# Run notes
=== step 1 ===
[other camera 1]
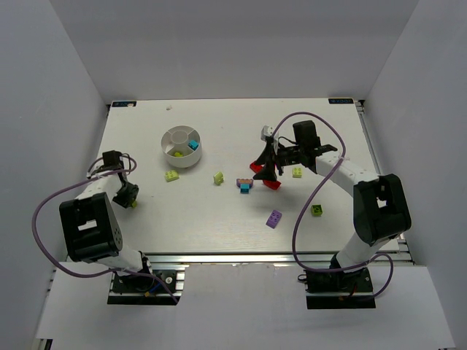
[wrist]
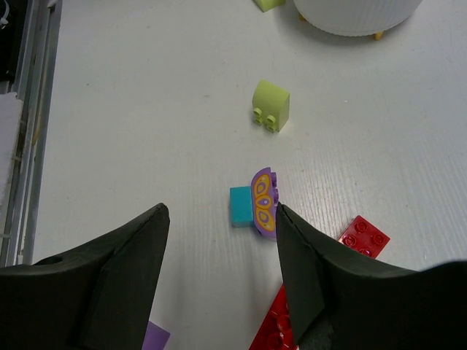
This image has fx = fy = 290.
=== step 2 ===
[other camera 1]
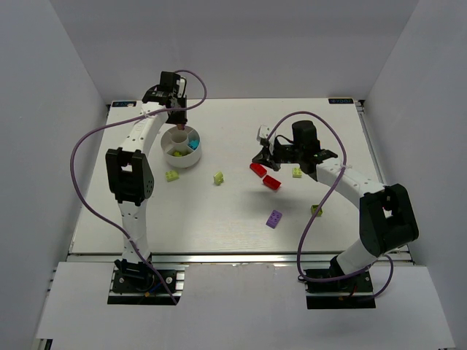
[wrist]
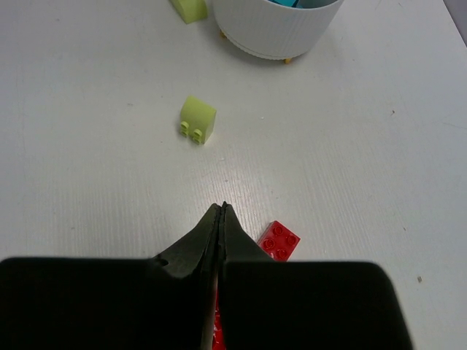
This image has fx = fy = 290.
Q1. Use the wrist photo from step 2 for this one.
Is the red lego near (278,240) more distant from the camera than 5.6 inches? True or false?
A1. True.

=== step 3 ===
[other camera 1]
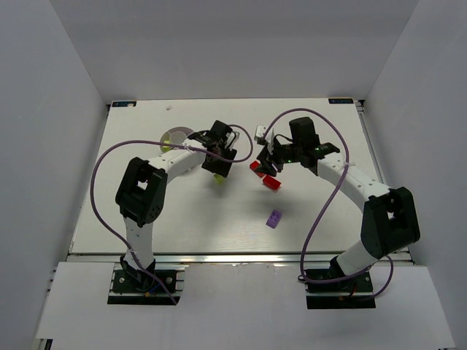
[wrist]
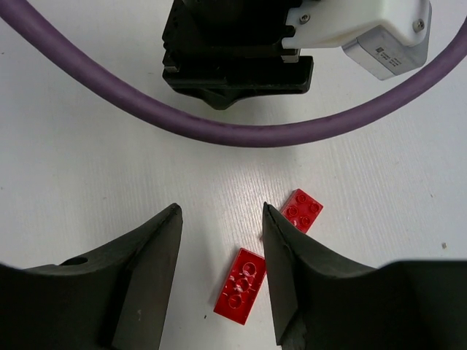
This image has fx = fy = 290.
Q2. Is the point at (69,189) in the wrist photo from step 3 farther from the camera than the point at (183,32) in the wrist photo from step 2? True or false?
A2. False.

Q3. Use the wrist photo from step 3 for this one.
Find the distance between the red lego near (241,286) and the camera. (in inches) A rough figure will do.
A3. 11

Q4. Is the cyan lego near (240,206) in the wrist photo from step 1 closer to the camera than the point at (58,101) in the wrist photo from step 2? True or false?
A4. True.

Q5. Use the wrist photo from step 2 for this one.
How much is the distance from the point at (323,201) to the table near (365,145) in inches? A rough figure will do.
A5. 4

